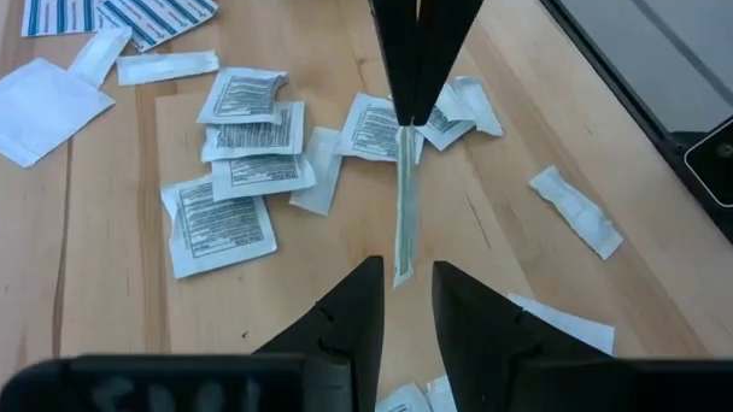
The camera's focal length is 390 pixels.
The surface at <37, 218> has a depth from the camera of 19.2 cm.
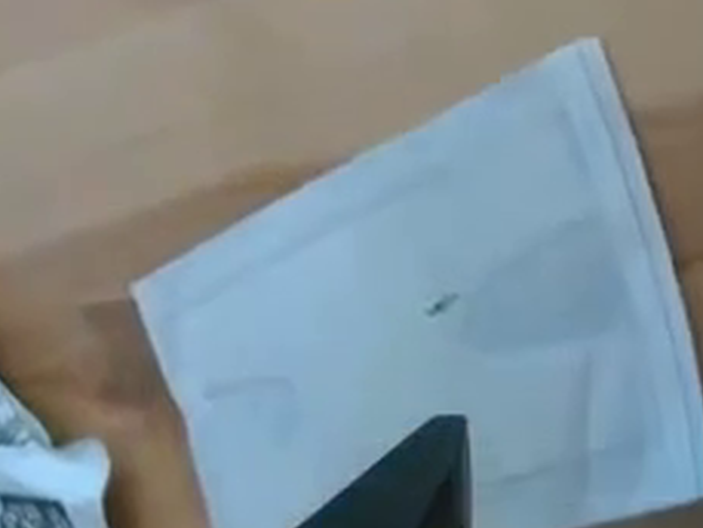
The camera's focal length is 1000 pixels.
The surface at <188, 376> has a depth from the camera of 15.0 cm.
